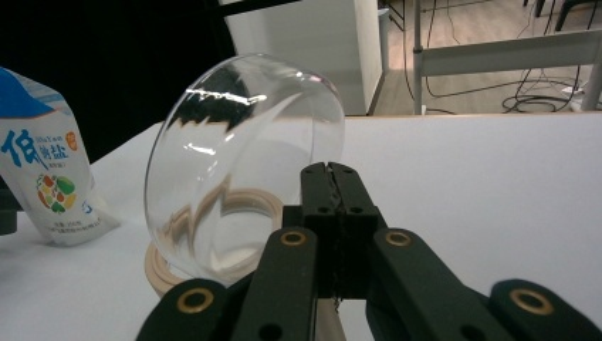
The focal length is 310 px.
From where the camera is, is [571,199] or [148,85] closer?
[571,199]

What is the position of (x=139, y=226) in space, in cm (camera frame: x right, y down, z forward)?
(-18.0, 6.3, 34.4)

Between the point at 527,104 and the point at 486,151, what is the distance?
1.75 metres

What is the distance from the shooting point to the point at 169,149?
136 millimetres

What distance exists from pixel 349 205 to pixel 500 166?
290 mm

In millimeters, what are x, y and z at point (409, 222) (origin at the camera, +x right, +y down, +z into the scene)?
(96, 46, 271)

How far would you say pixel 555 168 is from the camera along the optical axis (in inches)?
11.42

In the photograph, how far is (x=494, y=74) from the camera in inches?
81.91

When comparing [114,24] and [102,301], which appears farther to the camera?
[114,24]

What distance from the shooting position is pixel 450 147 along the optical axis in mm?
354

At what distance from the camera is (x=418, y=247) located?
0.222 feet

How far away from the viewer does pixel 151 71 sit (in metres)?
1.29

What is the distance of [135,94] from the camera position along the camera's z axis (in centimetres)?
124.4

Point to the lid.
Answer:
(242, 155)

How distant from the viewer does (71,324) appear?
0.25 metres

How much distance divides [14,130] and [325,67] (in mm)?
1535

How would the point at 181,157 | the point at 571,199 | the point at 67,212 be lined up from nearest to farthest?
the point at 181,157
the point at 571,199
the point at 67,212

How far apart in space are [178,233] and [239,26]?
1709mm
